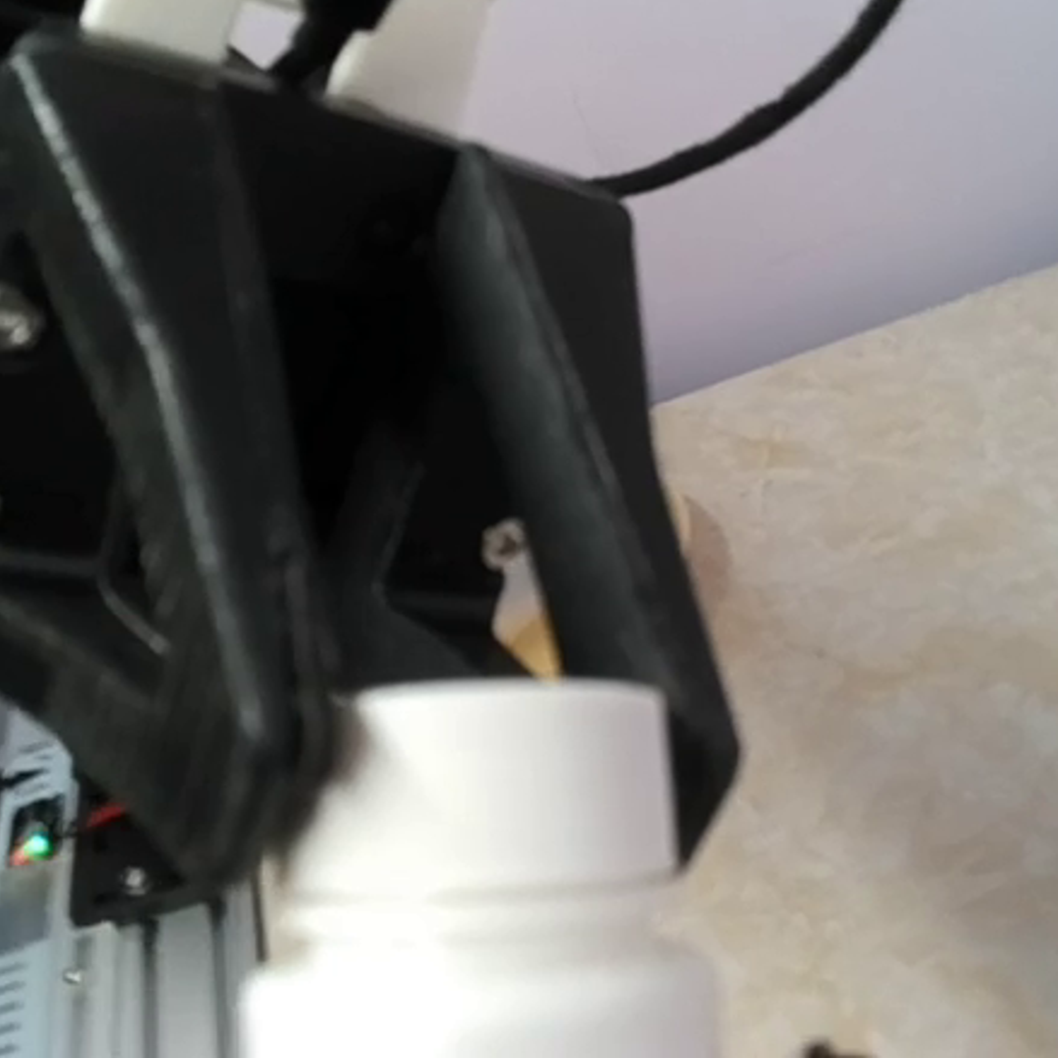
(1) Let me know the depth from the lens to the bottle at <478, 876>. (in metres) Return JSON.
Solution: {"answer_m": 0.068}
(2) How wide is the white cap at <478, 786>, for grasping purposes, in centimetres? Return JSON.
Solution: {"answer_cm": 1.2}
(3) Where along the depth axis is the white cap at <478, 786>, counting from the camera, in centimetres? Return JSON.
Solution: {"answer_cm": 6.9}
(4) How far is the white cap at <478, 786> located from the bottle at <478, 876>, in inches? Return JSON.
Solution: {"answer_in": 0.2}
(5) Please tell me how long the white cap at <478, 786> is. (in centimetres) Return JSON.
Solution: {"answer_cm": 2.2}
